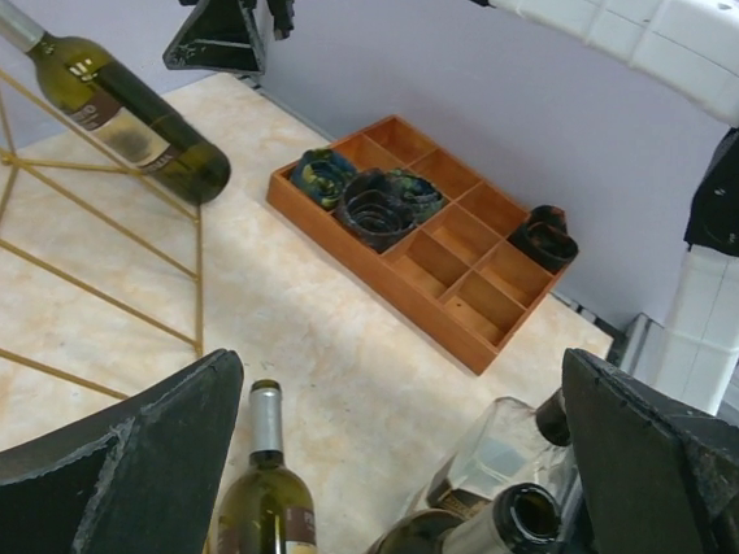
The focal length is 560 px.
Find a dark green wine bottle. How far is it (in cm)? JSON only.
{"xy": [92, 88], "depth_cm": 52.3}
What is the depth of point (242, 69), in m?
0.43
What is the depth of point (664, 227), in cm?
73.1
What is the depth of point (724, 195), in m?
0.34
